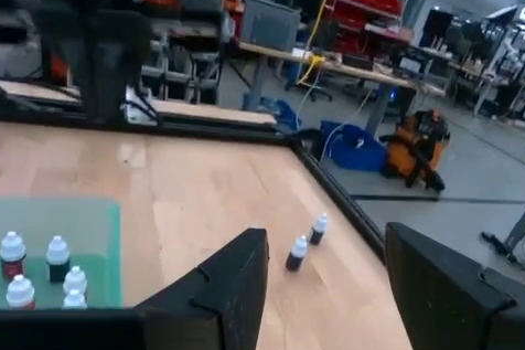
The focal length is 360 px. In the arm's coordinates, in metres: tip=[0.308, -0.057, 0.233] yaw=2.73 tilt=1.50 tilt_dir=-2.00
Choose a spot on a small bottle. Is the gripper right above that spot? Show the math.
Small bottle: at (20, 288)
Where the gripper would land: below the image
Offset right in the image ≈ -0.187 m
Offset up in the image ≈ 0.123 m
Image right, in the arm's axes = (cos(yaw), sin(yaw)) = (cos(2.73), sin(2.73)) = (-0.916, 0.400)
Image up, in the arm's axes = (-sin(yaw), cos(yaw)) = (-0.400, -0.916)
Move = offset right * image right + offset up * image up = -0.187 * (-0.916, 0.400) + 0.123 * (-0.400, -0.916) = (0.122, -0.187) m
New position = tip + move = (0.308, -0.057) + (0.122, -0.187) = (0.430, -0.244) m
Length of the move = sqrt(0.122^2 + (-0.187)^2) = 0.223 m
Lined up (within 0.02 m)? 0.223 >= 0.02, so no
